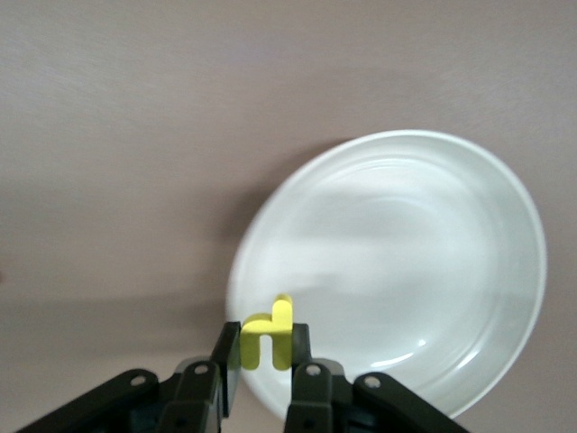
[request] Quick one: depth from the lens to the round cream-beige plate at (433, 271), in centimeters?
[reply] 23 cm
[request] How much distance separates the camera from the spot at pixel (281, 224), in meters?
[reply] 0.20 m
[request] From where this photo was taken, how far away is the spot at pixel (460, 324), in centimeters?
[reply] 24 cm
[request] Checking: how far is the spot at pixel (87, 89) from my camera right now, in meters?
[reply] 0.18 m
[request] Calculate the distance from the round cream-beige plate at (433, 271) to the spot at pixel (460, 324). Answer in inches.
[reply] 2 in
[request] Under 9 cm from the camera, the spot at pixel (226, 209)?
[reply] No
